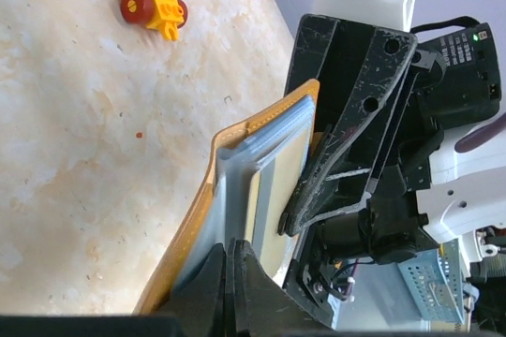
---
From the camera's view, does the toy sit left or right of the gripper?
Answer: left
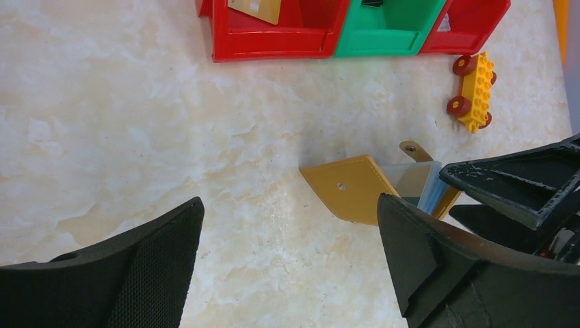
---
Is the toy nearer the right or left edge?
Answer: right
